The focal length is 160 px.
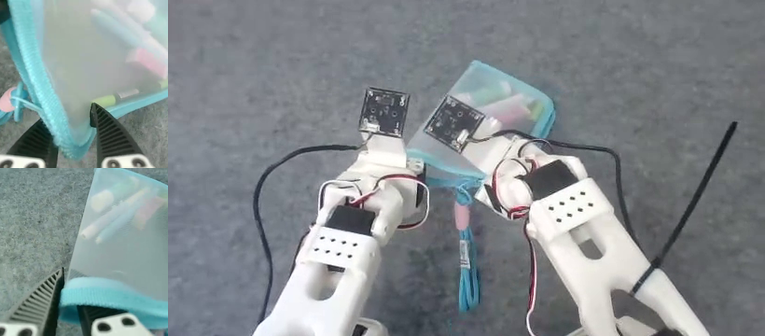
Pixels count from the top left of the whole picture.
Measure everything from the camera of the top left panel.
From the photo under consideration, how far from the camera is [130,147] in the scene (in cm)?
8.4

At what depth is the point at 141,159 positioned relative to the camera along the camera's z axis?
0.074 m

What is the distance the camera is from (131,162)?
73 millimetres

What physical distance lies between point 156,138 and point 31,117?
16.5 cm

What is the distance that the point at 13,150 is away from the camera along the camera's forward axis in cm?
8.0

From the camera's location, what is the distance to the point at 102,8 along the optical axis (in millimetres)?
189

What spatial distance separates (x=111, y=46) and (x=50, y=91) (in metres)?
0.123

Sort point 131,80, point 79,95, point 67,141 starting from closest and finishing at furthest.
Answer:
point 67,141, point 79,95, point 131,80

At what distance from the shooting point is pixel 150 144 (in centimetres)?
21.1

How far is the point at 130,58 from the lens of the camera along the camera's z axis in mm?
202

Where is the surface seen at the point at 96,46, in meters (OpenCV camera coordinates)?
(0.015, -0.044, 0.187)

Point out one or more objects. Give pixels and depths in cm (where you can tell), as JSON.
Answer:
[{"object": "green marker", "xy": [106, 100], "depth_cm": 18.1}, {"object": "pink tag", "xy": [7, 100]}]

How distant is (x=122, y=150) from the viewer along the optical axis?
0.083m

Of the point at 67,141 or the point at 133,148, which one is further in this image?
the point at 67,141

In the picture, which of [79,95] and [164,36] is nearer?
[79,95]

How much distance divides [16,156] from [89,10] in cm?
16.5

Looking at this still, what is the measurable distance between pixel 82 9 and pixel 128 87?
0.107 metres

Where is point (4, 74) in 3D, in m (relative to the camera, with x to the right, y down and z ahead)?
(-0.086, -0.010, 0.174)
